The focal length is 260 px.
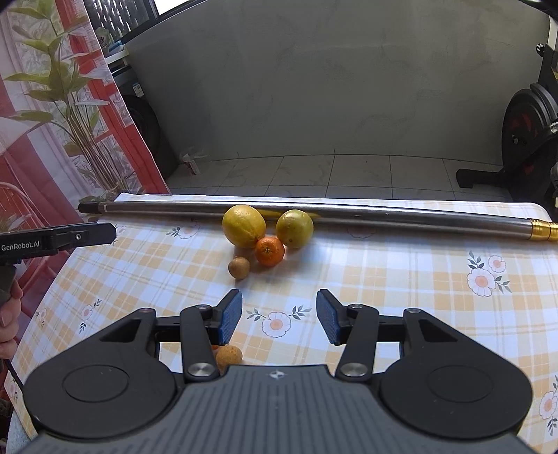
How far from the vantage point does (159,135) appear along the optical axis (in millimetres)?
1482

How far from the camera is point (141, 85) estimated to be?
1298 mm

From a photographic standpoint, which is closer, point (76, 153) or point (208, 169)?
point (76, 153)

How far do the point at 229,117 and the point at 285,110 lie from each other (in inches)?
13.21

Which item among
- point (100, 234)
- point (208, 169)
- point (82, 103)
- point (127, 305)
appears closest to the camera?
point (100, 234)

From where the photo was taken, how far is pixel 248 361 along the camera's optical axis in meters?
0.239

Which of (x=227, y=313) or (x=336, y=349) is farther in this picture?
(x=336, y=349)

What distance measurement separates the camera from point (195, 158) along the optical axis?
1.473 m

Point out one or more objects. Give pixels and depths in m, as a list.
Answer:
- worktop (401, 279): 0.260 m
- steel pole (348, 213): 0.323 m

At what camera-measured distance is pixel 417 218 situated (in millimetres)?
290

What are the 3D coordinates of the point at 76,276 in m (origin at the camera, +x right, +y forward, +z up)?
(-0.401, 0.400, -0.089)

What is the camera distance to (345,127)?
121.2 centimetres

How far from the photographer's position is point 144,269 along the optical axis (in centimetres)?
36.9

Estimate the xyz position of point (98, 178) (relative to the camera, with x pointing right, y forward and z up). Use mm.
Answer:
(-649, 767, 191)

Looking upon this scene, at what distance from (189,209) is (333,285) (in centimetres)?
27.2

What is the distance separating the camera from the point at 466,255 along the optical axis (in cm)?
25.2

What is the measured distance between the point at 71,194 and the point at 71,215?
7.5 centimetres

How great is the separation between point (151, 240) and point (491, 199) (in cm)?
126.9
